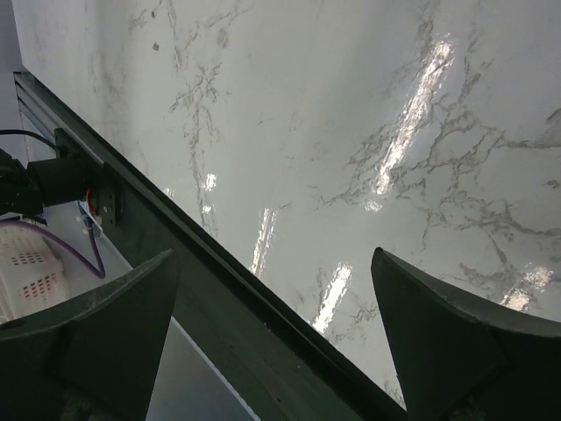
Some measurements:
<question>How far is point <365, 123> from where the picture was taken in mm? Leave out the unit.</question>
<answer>189</answer>
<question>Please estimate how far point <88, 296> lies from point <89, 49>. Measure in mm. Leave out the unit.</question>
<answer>401</answer>
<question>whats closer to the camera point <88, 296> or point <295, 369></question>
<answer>point <88, 296></answer>
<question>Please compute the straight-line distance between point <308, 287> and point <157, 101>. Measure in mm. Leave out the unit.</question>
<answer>224</answer>
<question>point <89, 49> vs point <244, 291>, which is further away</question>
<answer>point <89, 49></answer>
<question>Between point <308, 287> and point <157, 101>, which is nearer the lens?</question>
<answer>point <308, 287></answer>
